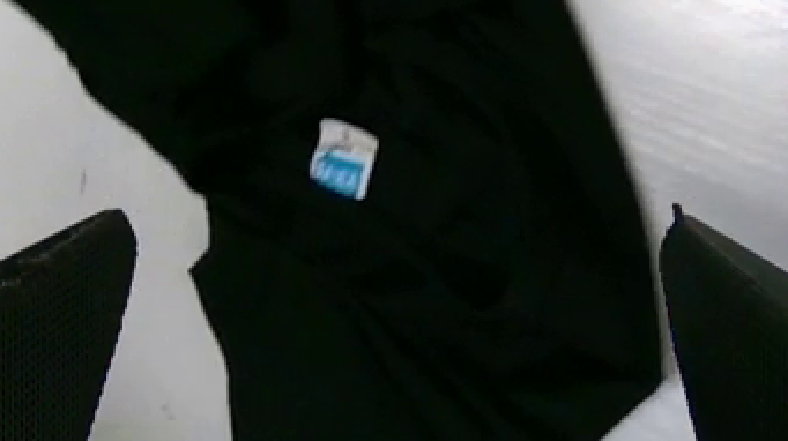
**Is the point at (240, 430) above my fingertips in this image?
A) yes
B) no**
B

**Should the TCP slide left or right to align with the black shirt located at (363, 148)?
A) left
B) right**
A

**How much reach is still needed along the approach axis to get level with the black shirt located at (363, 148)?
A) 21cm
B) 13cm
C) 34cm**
B

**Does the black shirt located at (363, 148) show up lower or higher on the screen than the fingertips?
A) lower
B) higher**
B

